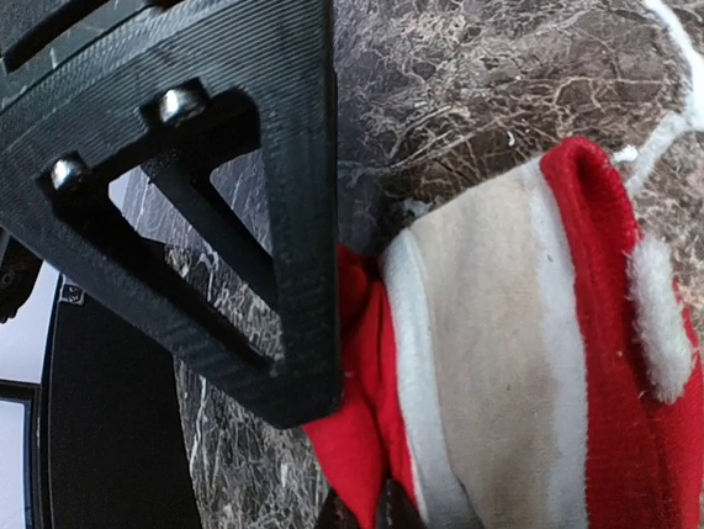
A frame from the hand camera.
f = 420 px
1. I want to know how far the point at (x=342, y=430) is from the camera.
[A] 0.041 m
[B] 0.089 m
B
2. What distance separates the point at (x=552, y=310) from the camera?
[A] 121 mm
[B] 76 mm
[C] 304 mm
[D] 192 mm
B
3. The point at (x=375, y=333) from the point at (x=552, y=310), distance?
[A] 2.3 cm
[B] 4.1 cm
B
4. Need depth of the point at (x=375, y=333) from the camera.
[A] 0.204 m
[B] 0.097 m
B
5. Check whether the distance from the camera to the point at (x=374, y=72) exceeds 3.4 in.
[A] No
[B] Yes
B
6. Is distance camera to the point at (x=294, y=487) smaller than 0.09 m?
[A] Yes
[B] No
B
